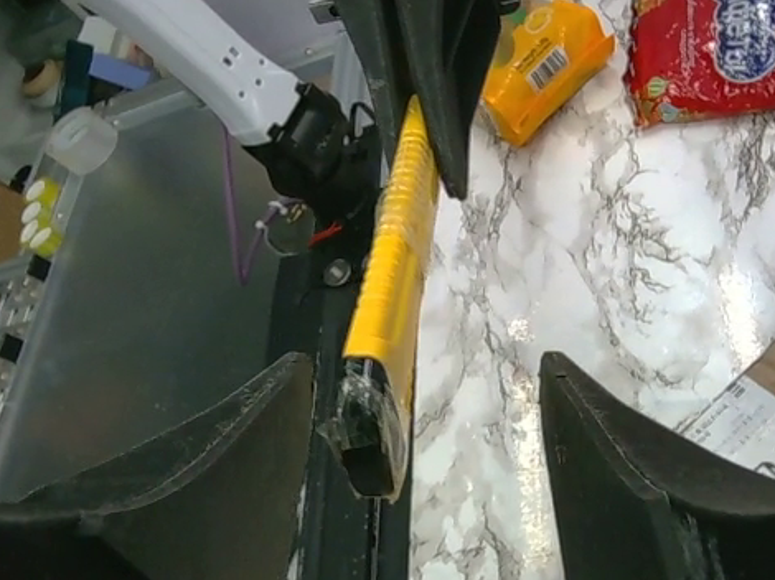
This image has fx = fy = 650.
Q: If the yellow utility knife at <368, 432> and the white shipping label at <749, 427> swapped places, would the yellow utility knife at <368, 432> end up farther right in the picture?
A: yes
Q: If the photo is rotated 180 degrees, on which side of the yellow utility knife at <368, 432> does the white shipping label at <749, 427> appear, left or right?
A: left
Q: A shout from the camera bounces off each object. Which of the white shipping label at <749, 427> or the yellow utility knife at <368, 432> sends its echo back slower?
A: the white shipping label
